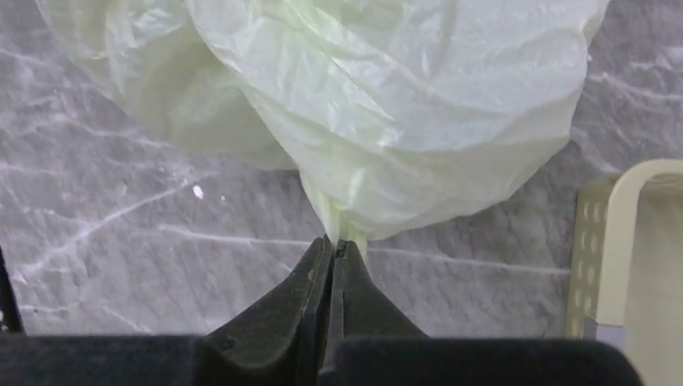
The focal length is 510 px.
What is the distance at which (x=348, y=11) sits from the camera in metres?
0.14

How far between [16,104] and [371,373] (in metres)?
0.35

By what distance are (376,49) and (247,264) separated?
0.19 metres

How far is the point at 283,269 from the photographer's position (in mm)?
293

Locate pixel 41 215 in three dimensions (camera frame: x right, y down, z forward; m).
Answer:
(-0.184, 0.014, 0.313)

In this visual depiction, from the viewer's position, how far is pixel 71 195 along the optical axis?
0.31m

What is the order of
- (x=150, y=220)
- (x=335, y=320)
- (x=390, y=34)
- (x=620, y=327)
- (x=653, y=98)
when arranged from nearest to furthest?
(x=335, y=320) → (x=390, y=34) → (x=620, y=327) → (x=653, y=98) → (x=150, y=220)

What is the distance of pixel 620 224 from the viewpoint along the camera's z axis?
0.621ft

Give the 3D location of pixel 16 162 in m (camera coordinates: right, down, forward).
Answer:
(-0.200, -0.019, 0.314)

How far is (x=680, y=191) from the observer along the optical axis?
10.04 inches

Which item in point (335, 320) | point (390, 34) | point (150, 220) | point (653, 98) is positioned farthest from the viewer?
point (150, 220)

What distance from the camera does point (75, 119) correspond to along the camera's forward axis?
308 mm

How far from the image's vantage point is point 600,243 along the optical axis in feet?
0.65

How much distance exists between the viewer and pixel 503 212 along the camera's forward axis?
0.28m

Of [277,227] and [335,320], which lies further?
[277,227]

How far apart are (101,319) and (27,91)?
14.7 centimetres

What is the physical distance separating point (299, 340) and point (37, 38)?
0.32 metres

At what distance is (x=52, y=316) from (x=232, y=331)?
285 millimetres

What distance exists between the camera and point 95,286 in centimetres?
30.9

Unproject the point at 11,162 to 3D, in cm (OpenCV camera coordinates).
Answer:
(-20.4, -1.9, 31.5)

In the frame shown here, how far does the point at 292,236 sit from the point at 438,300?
90 millimetres
